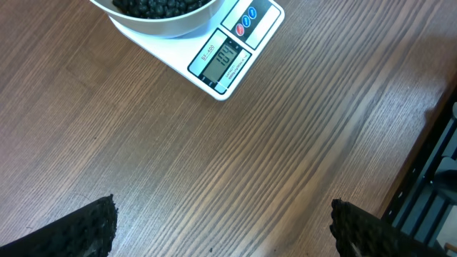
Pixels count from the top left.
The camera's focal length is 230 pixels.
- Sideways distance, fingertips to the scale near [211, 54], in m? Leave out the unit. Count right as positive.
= -0.022
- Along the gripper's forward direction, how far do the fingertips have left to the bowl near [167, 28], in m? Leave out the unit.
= 0.166
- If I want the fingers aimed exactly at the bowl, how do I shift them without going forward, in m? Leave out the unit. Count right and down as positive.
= -0.058, -0.062
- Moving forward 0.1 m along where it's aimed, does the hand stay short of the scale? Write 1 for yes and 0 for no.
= 1
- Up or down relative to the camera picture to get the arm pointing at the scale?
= up
